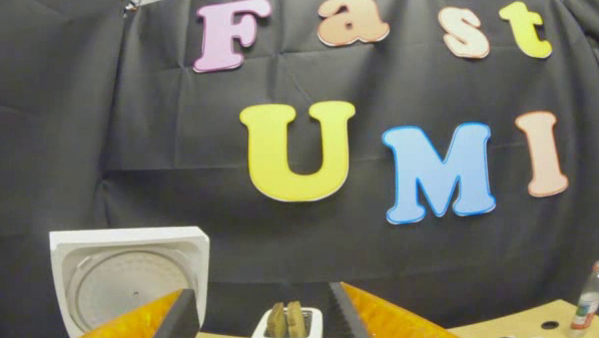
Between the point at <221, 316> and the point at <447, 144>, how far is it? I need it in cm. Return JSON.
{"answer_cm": 95.3}

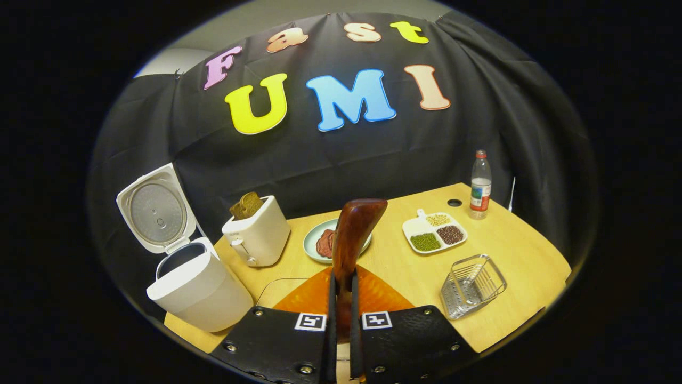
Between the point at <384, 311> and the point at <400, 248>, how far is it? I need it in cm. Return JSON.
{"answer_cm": 37.2}

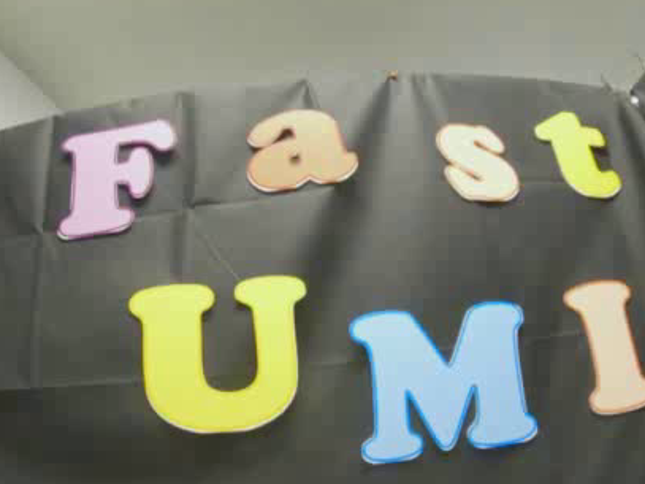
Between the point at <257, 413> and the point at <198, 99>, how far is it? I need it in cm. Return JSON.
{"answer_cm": 95.7}

